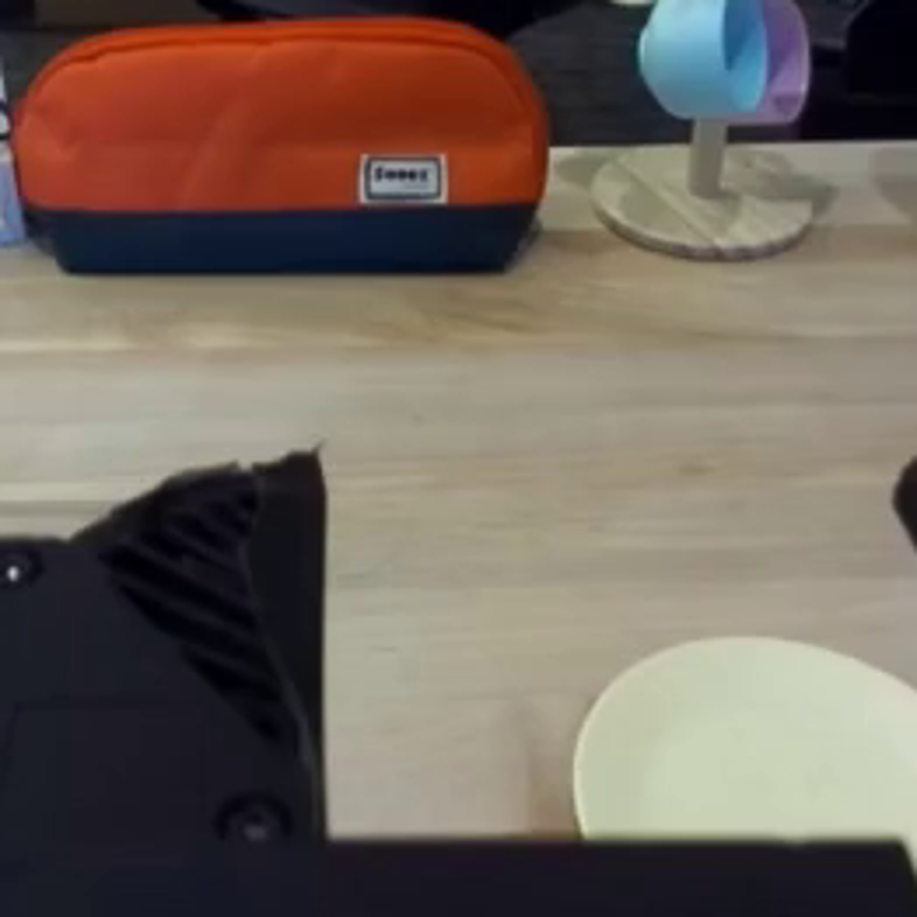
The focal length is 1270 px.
The true length of the orange pouch, not its pixel size, is 9.1 inches.
The real-world width of the orange pouch is close to 4.1 inches.
